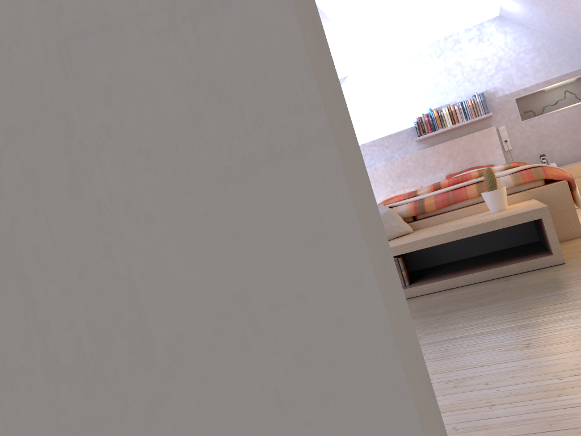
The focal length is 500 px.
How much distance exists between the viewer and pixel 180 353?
1.05 m

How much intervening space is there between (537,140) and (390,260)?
5.54 meters

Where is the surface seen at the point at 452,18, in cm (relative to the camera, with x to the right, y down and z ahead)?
(194, -238, 601)

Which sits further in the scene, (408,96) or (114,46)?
(408,96)

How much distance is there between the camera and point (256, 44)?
0.93 m

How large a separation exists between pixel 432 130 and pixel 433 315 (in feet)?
13.5

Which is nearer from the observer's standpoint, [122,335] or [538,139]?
[122,335]

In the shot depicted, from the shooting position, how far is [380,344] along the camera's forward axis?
90 centimetres

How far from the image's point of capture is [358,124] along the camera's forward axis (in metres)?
6.51

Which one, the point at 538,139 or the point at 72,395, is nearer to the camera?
the point at 72,395

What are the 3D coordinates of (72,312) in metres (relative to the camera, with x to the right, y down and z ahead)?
(-0.49, 0.21, 1.13)

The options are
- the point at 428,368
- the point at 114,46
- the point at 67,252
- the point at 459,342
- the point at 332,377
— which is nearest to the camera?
the point at 332,377

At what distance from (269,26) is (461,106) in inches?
215

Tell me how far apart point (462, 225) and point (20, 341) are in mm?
2336

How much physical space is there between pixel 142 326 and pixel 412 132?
5.68 meters

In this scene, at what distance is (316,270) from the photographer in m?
0.93

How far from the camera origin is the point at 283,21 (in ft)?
2.97

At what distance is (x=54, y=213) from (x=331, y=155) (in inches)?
25.6

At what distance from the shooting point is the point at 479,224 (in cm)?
267

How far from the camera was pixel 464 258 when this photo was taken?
3.23 metres

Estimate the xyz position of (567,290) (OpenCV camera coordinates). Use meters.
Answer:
(1.14, 0.30, 2.08)

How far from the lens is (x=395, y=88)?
6.31 meters

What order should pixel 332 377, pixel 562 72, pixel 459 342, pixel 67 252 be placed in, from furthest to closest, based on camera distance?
pixel 562 72
pixel 459 342
pixel 67 252
pixel 332 377
